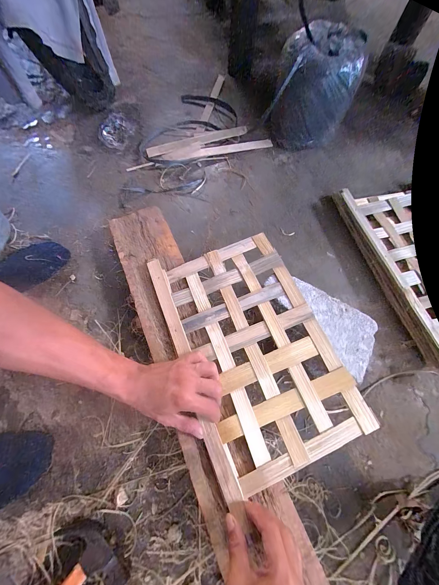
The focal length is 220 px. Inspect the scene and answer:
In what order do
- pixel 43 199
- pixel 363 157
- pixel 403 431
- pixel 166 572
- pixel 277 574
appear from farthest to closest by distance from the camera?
1. pixel 363 157
2. pixel 43 199
3. pixel 403 431
4. pixel 166 572
5. pixel 277 574

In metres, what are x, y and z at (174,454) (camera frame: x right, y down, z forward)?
(-0.070, 0.251, 0.347)

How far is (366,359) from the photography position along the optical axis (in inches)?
13.61

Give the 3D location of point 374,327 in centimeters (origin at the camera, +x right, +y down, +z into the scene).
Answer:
(25.7, 5.9, 37.1)

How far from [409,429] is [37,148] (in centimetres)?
102.6

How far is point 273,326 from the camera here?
1.208 feet

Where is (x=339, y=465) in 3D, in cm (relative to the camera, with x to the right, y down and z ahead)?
(18.7, 27.0, 35.0)

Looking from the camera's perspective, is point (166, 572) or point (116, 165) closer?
point (166, 572)

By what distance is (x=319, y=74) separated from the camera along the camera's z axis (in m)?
0.48

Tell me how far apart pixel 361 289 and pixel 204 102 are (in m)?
0.70

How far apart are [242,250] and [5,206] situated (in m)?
0.55

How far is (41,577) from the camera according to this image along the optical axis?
0.966 ft

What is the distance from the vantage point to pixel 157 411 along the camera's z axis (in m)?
0.29

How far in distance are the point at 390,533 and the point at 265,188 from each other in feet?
2.18

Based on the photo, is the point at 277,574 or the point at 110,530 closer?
the point at 277,574

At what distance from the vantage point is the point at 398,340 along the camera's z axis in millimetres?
423

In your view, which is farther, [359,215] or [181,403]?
[359,215]

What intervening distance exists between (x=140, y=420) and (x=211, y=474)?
0.14 meters

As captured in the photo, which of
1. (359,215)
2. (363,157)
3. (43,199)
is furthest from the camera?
(363,157)

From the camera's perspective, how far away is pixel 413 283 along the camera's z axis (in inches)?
16.56

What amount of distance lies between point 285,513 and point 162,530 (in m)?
0.17

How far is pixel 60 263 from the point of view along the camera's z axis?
0.45 metres

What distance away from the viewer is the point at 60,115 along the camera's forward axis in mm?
629
